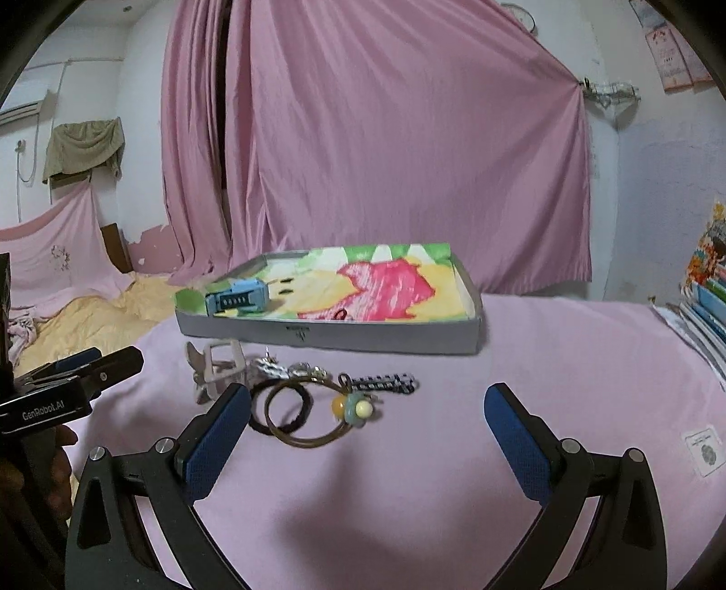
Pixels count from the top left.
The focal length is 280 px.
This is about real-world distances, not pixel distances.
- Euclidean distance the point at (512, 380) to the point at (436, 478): 4 inches.
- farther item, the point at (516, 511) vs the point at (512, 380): The point at (512, 380).
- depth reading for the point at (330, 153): 38 inches.
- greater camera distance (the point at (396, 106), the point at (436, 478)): The point at (396, 106).
